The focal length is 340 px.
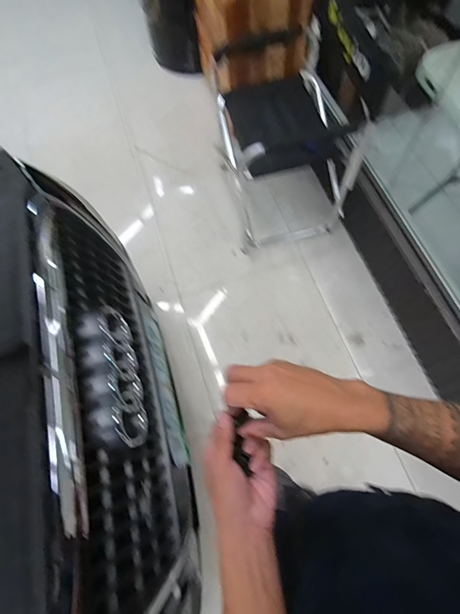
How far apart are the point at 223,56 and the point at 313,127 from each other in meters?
0.499

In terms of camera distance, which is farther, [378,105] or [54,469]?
[378,105]

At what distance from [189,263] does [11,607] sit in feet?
4.307

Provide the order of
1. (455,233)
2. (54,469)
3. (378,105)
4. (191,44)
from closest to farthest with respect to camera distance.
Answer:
(54,469), (378,105), (455,233), (191,44)

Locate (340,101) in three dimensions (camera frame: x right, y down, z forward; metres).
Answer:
(0.526, -0.975, 1.605)

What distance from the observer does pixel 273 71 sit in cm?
149.0

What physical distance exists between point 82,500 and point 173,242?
1269 millimetres

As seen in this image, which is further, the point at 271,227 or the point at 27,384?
the point at 271,227

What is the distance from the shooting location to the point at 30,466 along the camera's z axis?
0.491 meters

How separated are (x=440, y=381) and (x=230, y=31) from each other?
1.615m

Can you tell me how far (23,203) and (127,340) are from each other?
13.92 inches

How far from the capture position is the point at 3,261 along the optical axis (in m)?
0.635

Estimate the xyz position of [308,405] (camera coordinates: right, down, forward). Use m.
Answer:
(0.068, 0.085, 0.294)

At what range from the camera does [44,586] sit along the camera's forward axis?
1.442 ft

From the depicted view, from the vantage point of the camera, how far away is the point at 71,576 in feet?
1.561

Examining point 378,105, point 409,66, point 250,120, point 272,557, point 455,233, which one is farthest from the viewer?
point 455,233

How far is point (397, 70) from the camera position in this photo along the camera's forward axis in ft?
5.189

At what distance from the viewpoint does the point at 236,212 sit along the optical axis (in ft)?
5.481

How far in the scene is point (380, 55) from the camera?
995 mm

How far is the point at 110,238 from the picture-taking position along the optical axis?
0.944 meters

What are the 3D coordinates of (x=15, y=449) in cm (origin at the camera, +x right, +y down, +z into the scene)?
(-31.9, 21.3, 50.3)

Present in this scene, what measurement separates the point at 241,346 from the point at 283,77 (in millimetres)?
1206

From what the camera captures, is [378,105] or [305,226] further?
[305,226]
